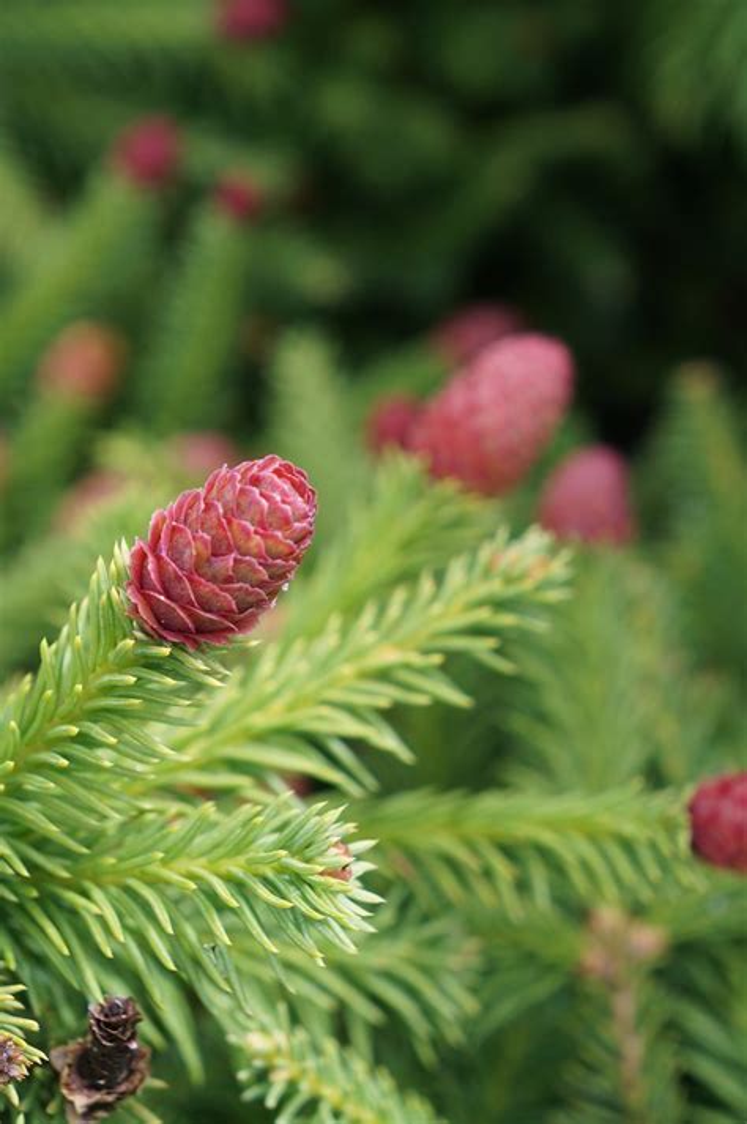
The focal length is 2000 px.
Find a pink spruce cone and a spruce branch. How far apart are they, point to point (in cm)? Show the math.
Pink spruce cone: pixel (222, 552), depth: about 22.2 cm
Spruce branch: pixel (366, 672), depth: about 27.2 cm
Difference across the image: about 2.2 cm
Depth difference = 27.2 - 22.2 = 5.0 cm
Straight-line distance = sqrt(difference across the image^2 + depth difference^2) = sqrt(2.2^2 + 5.0^2) = 5.5 cm
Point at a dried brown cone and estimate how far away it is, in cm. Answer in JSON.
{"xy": [103, 1061], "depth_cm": 23.3}
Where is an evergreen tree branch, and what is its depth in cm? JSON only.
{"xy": [528, 845], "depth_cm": 29.1}
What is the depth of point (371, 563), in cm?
31.7
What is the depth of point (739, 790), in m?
0.259
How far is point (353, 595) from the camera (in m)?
0.315
